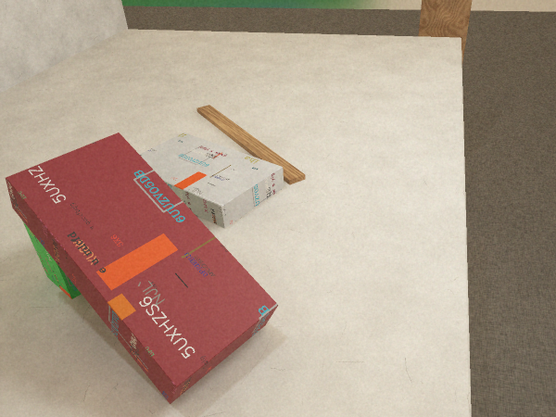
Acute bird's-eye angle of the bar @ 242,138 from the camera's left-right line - 59°
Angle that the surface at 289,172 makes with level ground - 1°
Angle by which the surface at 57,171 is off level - 27°
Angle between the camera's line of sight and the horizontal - 34°
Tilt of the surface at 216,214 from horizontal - 90°
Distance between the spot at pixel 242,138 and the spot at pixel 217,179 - 15.6 cm
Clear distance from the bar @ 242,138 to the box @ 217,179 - 0.9 cm
